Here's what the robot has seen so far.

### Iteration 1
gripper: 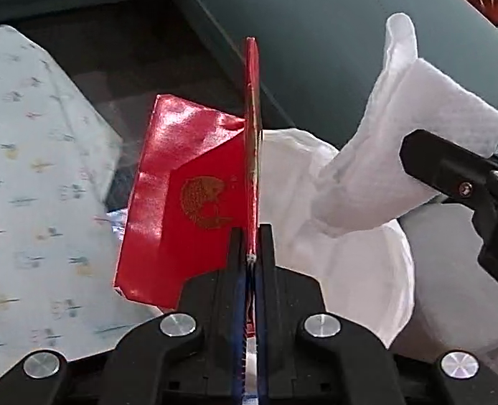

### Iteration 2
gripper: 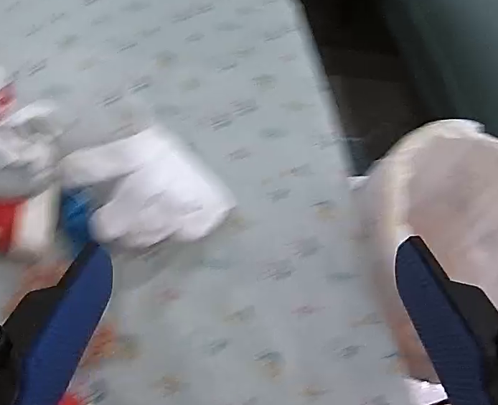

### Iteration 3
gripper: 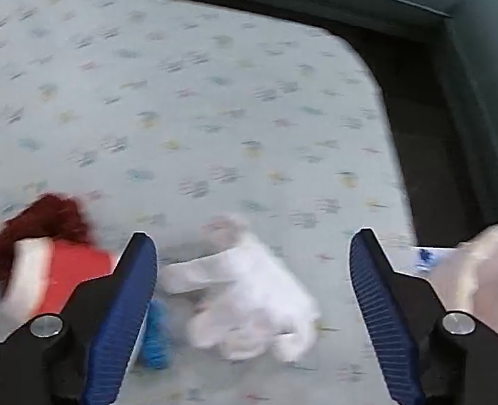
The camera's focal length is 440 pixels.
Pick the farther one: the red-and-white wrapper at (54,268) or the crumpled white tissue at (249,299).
The crumpled white tissue.
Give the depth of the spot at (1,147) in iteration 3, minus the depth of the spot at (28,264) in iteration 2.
48 mm.
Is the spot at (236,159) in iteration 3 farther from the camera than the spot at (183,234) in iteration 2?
Yes.
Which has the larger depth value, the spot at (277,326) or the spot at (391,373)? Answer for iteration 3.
The spot at (277,326).
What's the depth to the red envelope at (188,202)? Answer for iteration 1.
162 mm.
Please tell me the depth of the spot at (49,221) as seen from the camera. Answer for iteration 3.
292 mm.
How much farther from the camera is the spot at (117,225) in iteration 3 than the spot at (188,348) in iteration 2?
46 mm.
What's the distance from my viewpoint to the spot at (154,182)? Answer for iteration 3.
358 mm.
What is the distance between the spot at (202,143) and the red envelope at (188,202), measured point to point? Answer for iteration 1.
28 mm.
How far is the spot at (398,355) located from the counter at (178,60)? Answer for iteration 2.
323 mm.
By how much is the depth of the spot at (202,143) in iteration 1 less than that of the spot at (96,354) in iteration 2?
89 mm.
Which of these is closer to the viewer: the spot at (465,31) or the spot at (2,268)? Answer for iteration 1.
The spot at (2,268).
